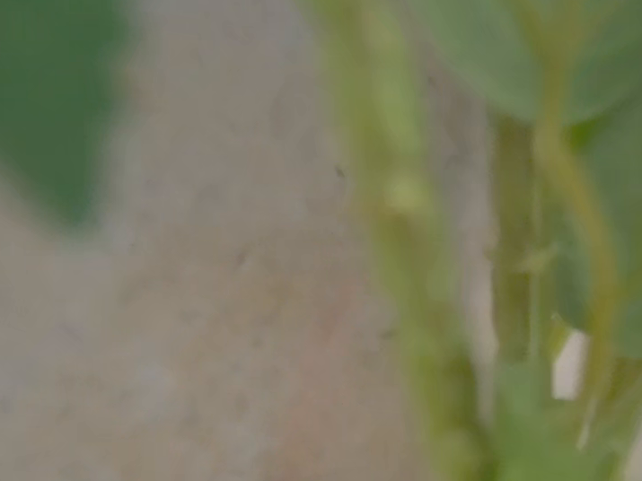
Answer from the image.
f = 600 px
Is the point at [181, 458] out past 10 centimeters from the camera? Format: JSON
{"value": false}
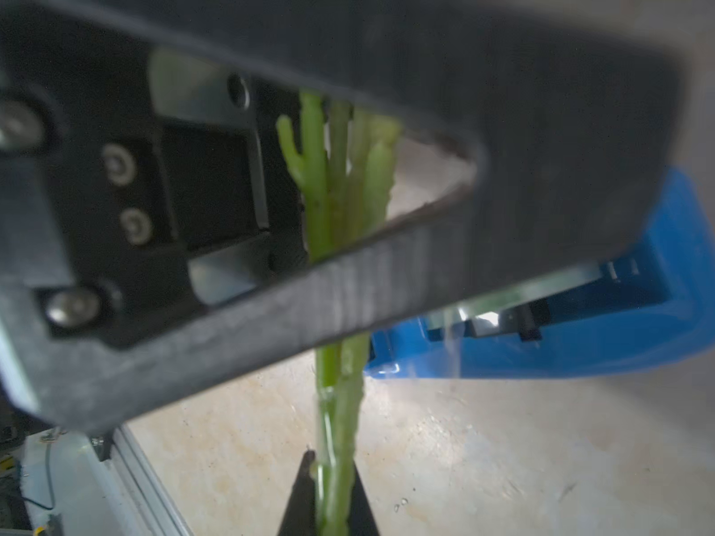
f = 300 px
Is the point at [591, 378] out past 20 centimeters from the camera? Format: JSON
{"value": false}
